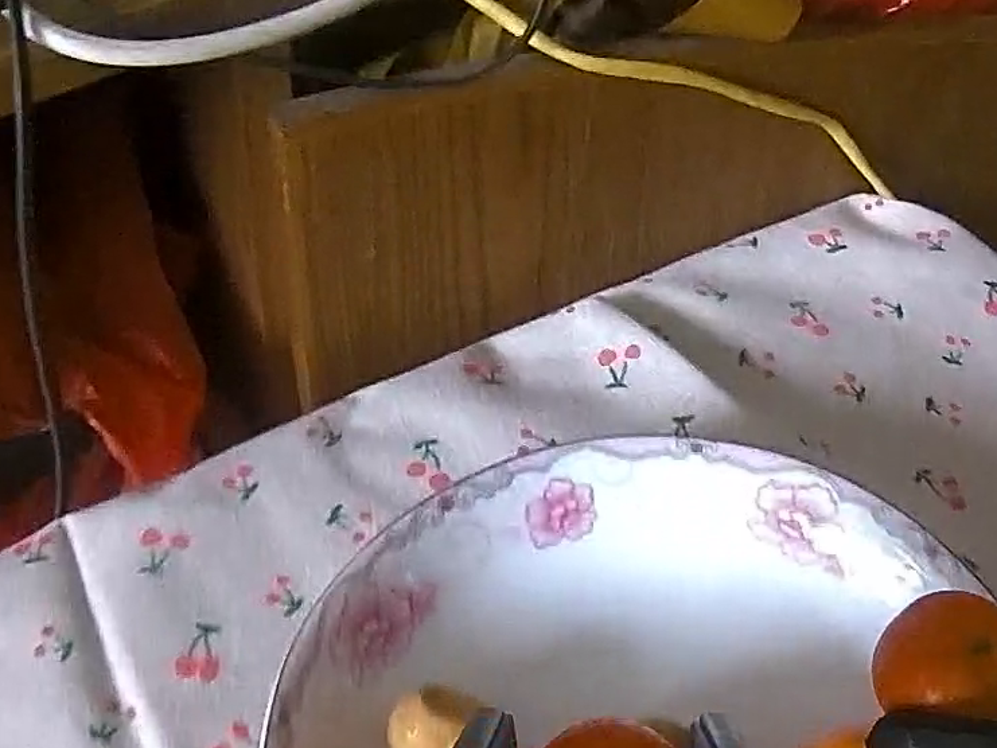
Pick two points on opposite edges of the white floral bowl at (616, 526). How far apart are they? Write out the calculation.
Physical span ~ 16.3 cm
Edges: (294, 641), (976, 580)
Span in pixels = sqrt((976 - 294)**2 + (641 - 580)**2) = 685 px
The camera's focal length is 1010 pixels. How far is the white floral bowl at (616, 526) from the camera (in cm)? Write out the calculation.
Depth = focal length * physical span / span in pixels = 1010 * 16.3 / 685 = 24.0 cm
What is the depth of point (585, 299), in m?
0.327
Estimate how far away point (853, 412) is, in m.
0.317
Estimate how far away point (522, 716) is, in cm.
23.6
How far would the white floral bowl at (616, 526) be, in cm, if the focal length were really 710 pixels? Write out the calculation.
Depth = focal length * physical span / span in pixels = 710 * 16.3 / 685 = 16.9 cm
